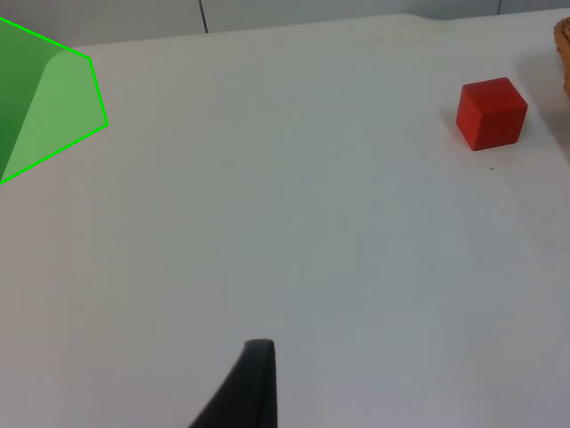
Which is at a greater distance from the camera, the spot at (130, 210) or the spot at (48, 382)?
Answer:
Between the spot at (130, 210) and the spot at (48, 382), the object deeper in the scene is the spot at (130, 210).
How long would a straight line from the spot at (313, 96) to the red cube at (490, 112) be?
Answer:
The distance from the spot at (313, 96) to the red cube at (490, 112) is 206 mm.
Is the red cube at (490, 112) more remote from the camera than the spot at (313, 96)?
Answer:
no
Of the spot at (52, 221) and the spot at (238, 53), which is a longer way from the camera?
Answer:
When the spot at (52, 221) and the spot at (238, 53) are compared by camera distance, the farther is the spot at (238, 53).
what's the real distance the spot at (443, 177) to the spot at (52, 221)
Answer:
Measured in 3D, the distance from the spot at (443, 177) to the spot at (52, 221) is 388 mm.
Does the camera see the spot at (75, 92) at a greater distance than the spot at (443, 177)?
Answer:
yes
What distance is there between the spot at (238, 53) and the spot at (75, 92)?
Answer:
The segment joining the spot at (238, 53) and the spot at (75, 92) has a length of 209 mm.
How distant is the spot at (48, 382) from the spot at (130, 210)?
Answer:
Between the spot at (130, 210) and the spot at (48, 382), the distance is 181 mm.
